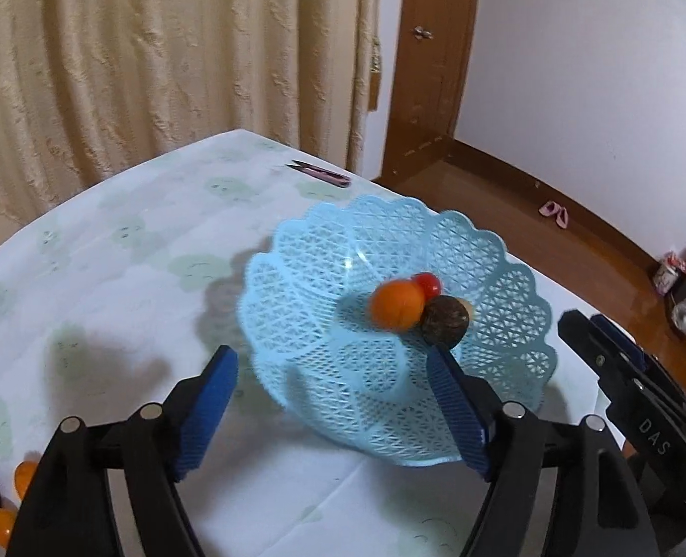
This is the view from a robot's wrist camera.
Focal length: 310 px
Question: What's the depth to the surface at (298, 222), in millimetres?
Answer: 234mm

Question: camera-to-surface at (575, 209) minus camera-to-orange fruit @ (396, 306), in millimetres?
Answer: 1619mm

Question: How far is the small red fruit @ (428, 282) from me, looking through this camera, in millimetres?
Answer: 236mm

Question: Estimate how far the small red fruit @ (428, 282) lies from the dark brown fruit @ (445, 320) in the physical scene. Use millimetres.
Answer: 37mm

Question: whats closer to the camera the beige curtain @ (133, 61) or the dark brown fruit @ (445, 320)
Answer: the dark brown fruit

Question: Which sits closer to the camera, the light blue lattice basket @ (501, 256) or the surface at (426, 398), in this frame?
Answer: the surface at (426, 398)

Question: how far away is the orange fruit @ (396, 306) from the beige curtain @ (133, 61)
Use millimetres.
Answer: 664mm

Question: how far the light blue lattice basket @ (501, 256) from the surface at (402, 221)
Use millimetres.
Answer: 93mm

